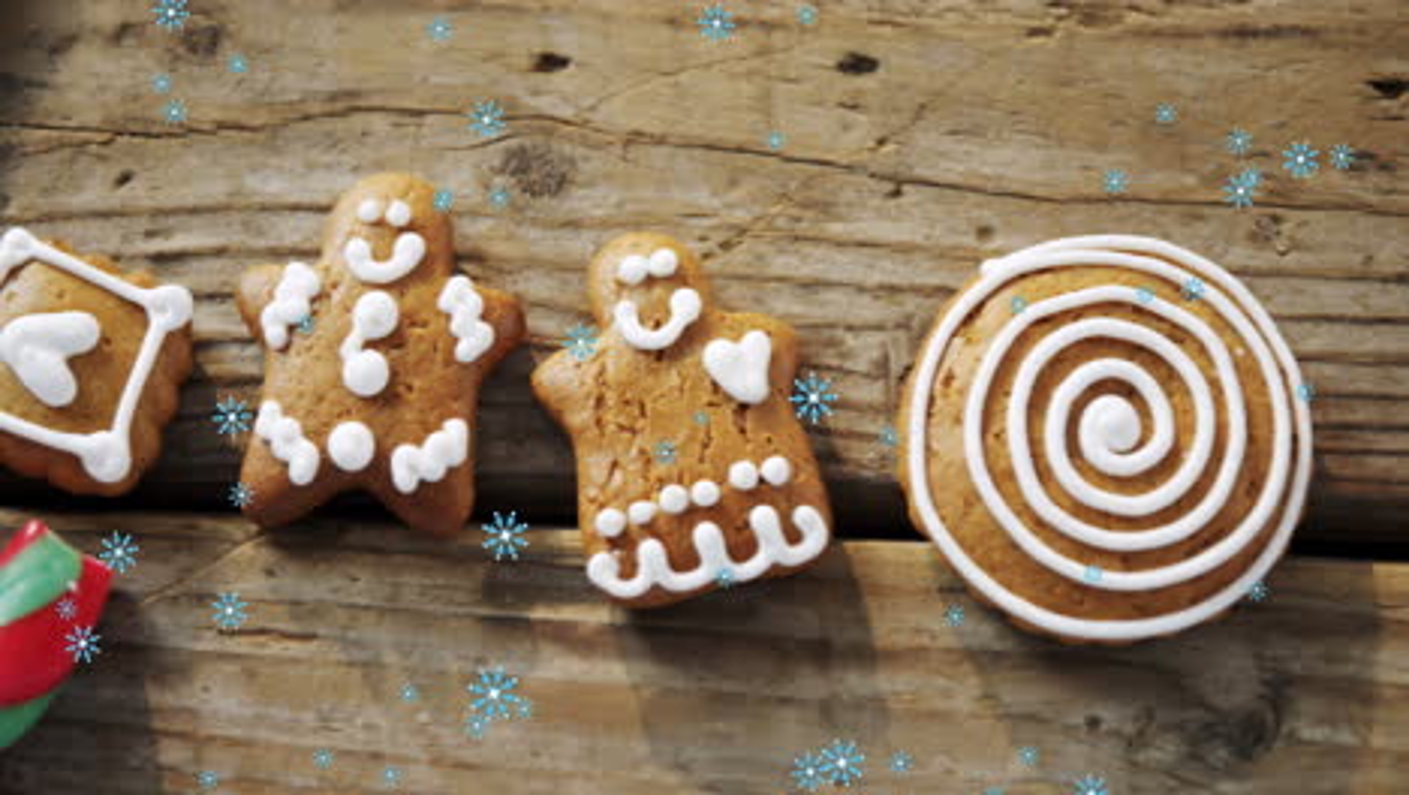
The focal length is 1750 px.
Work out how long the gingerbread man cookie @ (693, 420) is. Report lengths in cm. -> 6 cm or so.
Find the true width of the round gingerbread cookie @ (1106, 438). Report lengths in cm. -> About 7 cm.
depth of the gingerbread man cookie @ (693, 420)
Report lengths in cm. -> I'd estimate 31 cm.
